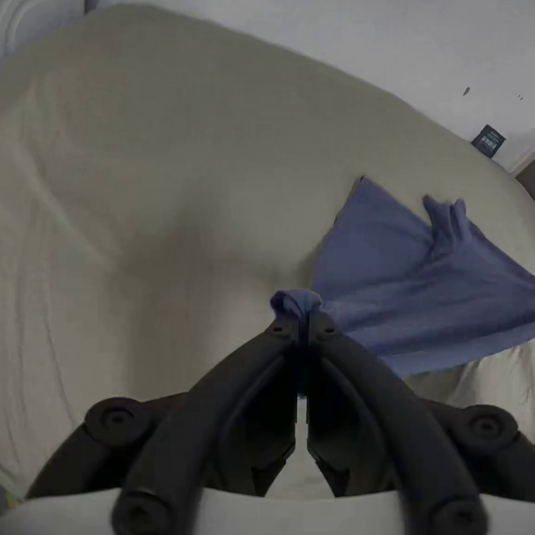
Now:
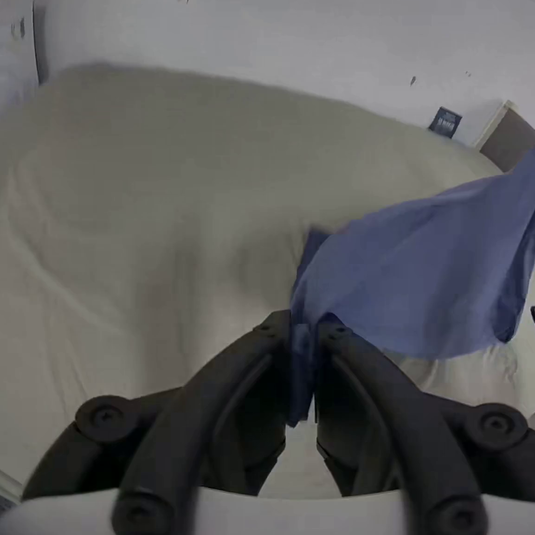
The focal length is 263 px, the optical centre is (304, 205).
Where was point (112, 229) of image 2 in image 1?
[131, 155]
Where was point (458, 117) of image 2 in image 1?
[501, 139]
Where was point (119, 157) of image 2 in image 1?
[156, 88]
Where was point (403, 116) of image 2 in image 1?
[449, 125]
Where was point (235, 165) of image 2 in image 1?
[282, 123]
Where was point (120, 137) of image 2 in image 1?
[162, 71]
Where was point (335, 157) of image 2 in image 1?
[383, 143]
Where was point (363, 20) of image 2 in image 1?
[428, 18]
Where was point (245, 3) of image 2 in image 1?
out of view
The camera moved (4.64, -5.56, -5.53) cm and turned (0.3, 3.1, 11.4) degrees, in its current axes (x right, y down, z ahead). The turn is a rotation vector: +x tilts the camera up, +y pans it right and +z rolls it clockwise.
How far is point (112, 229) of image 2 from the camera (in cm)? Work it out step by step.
Same point in image 1: (131, 155)
Lens distortion: too large to triangulate
Estimated depth ≈ 34.9 cm
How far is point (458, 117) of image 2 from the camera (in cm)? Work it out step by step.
Same point in image 1: (501, 139)
Lens distortion: too large to triangulate
Estimated depth ≈ 117.3 cm
